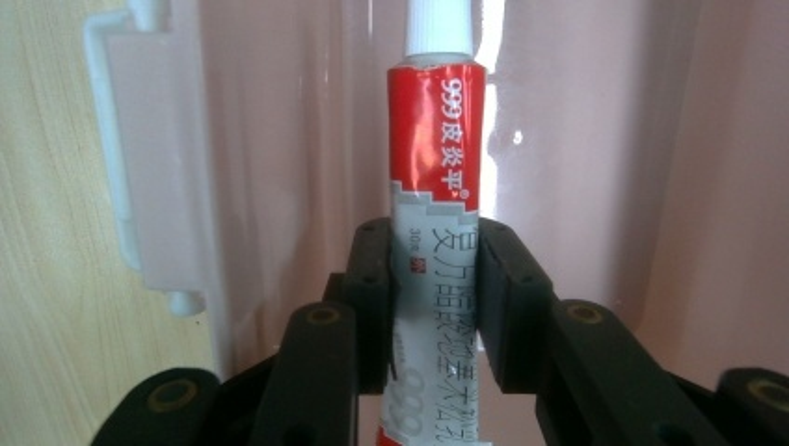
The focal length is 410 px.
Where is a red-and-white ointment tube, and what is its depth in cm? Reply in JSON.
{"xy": [436, 80], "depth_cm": 7.7}
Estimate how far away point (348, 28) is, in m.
0.164
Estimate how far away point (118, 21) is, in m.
0.067
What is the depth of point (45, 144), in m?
0.174
